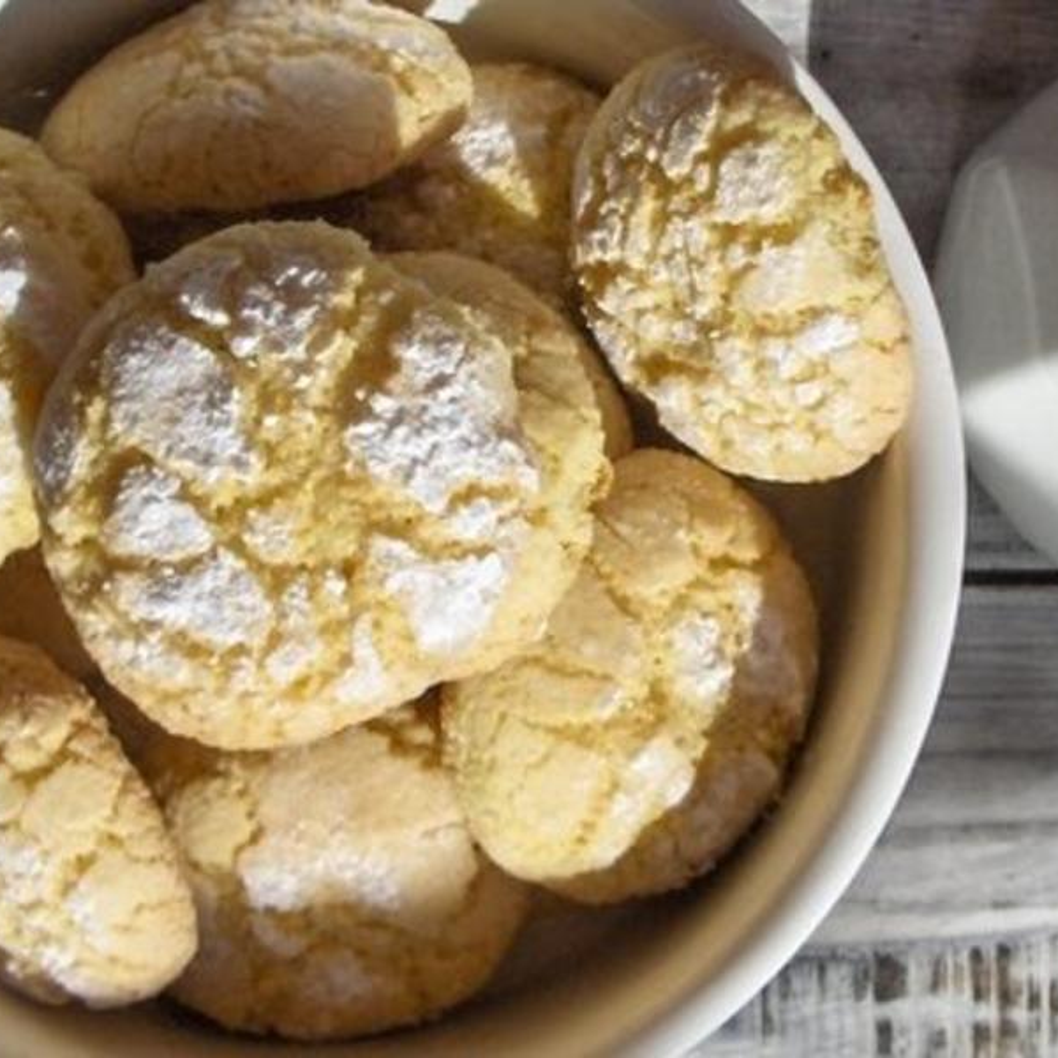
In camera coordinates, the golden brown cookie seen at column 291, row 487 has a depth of 43.2 centimetres.
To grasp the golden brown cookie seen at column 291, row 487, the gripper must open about 5.9 centimetres.
